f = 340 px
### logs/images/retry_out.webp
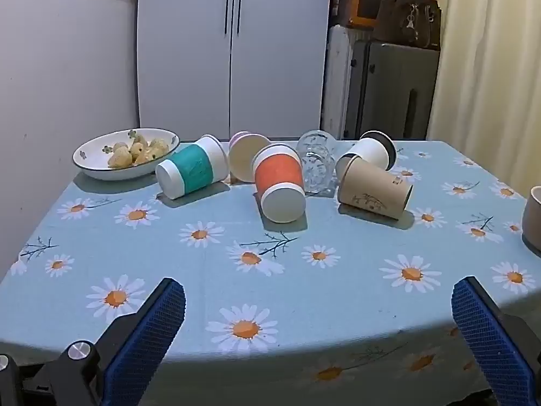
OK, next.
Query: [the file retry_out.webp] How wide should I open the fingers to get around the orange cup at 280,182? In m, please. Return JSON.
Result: {"result_m": 0.062}
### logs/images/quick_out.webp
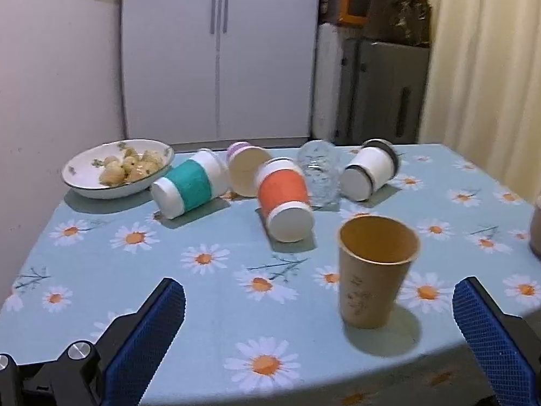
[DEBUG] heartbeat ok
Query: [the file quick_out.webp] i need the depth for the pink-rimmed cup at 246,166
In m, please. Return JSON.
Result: {"result_m": 0.470}
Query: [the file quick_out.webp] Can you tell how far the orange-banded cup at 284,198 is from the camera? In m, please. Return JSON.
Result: {"result_m": 0.383}
